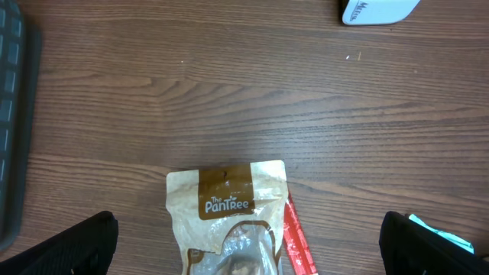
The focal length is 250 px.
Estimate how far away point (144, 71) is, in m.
0.353
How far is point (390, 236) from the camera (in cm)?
8.7
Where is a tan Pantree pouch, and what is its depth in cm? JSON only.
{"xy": [226, 199], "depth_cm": 30.7}
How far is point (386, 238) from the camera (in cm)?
8.9
